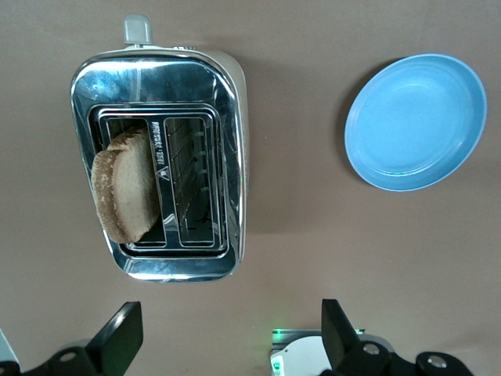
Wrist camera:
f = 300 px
The slice seen at (124,184) is the target. How far do I shift sideways and vertically to align (inches)? 4.1 to the left, 2.3 up
Can you confirm the blue plate seen at (416,121) lies to the right of the end effector? Yep
Side offset from my fingertips to the toaster seen at (183,93) (inches)? 1.9 to the left
Along the gripper's pointing direction, how far is the fingertip plane from the slice seen at (124,184) (inches)? Just the number. 4.3
Homework: in the wrist camera image, how far above or below the gripper axis is the blue plate seen at (416,121) (inches)? 5.5 up
How much farther forward along the tool axis is the blue plate seen at (416,121) than the fingertips (inches)? Just the number. 11.6
